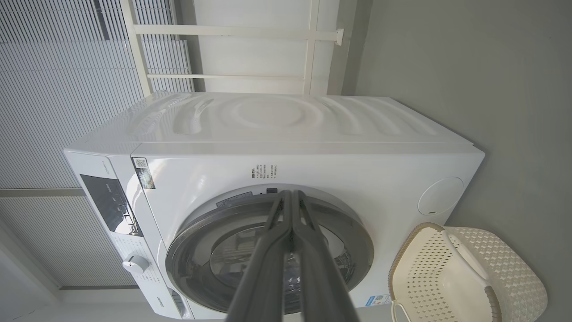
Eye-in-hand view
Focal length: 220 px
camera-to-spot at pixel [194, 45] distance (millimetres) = 1159
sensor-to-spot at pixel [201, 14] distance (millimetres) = 1086
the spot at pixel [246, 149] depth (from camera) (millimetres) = 416
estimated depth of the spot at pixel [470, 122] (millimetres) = 502
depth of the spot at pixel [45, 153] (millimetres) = 1389
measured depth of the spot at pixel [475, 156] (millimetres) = 444
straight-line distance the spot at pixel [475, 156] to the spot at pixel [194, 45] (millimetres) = 1313
